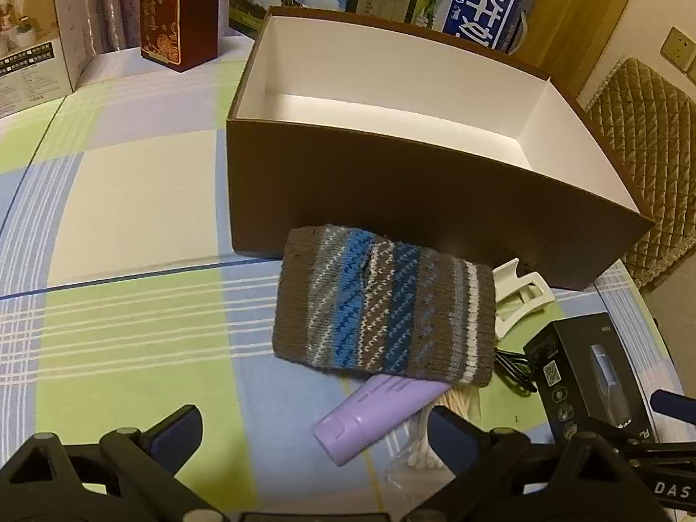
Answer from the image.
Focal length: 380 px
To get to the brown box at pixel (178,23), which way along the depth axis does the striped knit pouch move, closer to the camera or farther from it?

Farther.

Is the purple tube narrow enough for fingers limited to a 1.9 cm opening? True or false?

False.

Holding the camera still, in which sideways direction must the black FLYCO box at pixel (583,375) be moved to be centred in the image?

Left.

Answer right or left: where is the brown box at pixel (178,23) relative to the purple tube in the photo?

Left.

